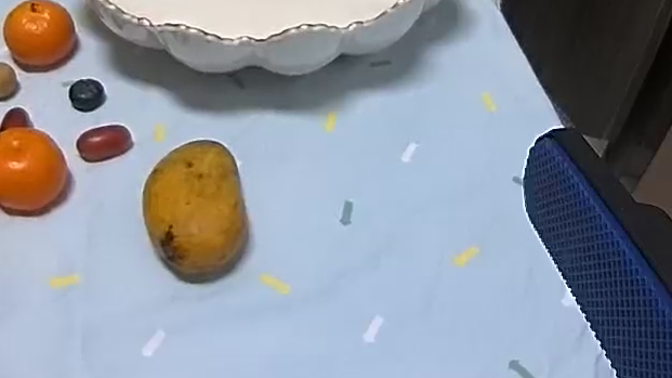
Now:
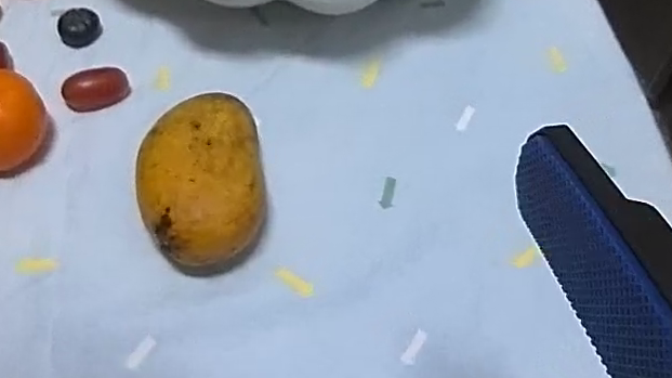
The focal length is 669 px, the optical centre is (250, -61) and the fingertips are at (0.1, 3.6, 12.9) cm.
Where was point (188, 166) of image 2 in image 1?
[184, 193]
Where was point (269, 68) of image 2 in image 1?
[247, 120]
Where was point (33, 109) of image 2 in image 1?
[55, 160]
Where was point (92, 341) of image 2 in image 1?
[114, 337]
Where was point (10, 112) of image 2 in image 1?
[37, 161]
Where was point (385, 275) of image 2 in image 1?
[349, 275]
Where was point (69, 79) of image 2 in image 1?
[82, 136]
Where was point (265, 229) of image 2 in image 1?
[248, 242]
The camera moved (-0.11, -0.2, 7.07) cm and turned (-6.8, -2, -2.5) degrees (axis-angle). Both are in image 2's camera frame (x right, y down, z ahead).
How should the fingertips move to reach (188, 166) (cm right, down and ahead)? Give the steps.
Match in image 1: (184, 193)
Lens distortion: too large to triangulate
Depth ≈ 23.1 cm
Right of the camera ≈ -2.2 cm
Down from the camera ≈ 8.2 cm
From the fingertips = (right, down, depth) - fingertips = (-2.2, 8.2, 23.1) - (0.1, 3.6, 12.9) = (-2.3, 4.6, 10.2) cm
Between the fingers? no
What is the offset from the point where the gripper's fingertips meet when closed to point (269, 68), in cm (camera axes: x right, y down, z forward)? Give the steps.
Match in image 1: (247, 120)
Lens distortion: too large to triangulate
Depth ≈ 31.0 cm
Right of the camera = (x - centre x) * depth / focal length = (269 - 250) * 31.0 / 669 = 0.9 cm
Down from the camera = (y - centre y) * depth / focal length = (68 - (-61)) * 31.0 / 669 = 6.0 cm
From the fingertips = (right, down, depth) - fingertips = (0.9, 6.0, 31.0) - (0.1, 3.6, 12.9) = (0.8, 2.4, 18.1) cm
Between the fingers? no
